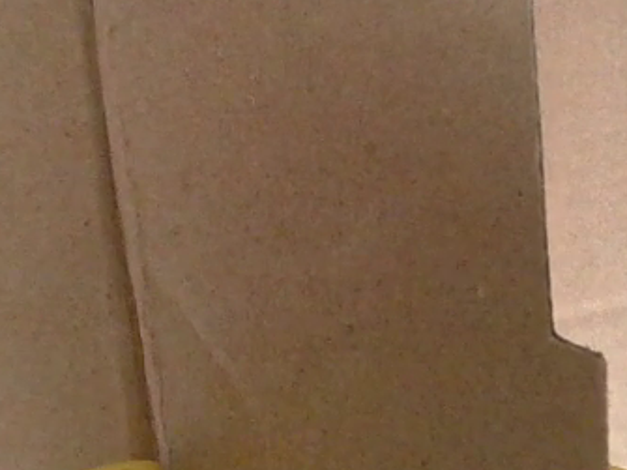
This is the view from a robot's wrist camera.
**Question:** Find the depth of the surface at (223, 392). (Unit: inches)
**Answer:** 3.5

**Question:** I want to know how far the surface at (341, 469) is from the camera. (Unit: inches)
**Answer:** 3.3

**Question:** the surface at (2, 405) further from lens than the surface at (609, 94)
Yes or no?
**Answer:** no

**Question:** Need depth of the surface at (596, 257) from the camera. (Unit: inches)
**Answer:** 6.3

